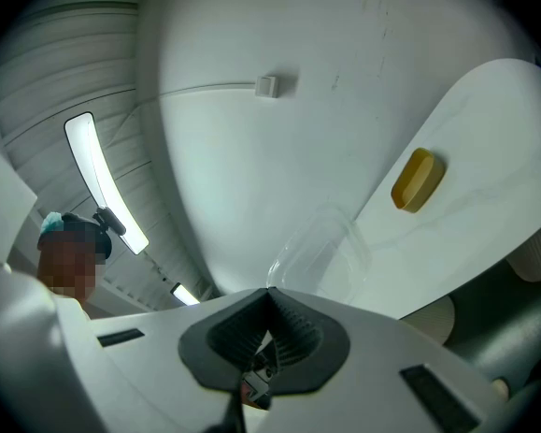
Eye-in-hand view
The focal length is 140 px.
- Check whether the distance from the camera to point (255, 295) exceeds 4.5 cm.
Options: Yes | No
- Yes
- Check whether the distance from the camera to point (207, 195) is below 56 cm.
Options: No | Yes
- No
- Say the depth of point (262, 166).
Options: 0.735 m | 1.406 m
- 0.735 m
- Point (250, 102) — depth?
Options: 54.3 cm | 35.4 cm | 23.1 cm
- 54.3 cm
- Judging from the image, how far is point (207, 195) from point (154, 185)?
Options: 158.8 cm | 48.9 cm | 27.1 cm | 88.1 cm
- 88.1 cm
